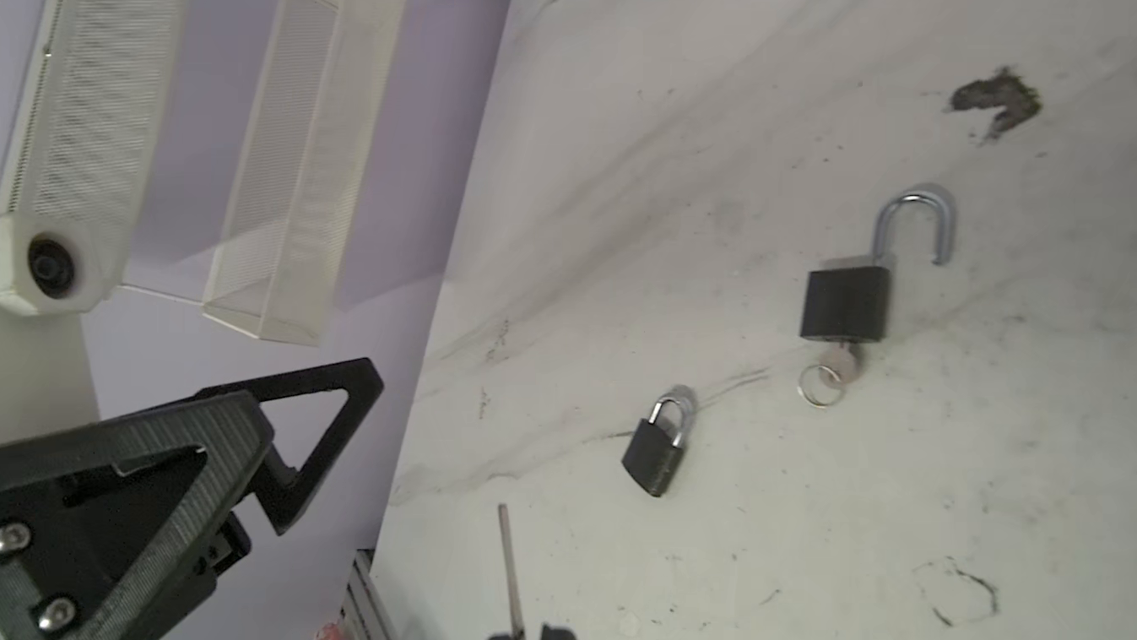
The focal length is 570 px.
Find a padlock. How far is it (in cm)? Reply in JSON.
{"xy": [656, 449], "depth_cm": 31.1}
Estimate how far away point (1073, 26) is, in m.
0.199
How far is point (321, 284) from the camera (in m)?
0.518
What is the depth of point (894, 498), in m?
0.215
